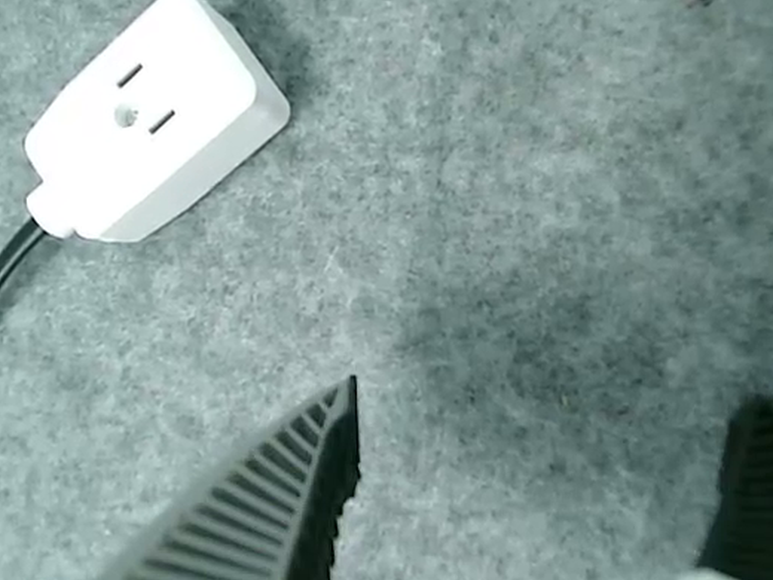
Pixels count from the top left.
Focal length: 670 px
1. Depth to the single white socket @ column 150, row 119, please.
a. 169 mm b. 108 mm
b. 108 mm
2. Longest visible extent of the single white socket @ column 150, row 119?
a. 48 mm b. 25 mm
a. 48 mm
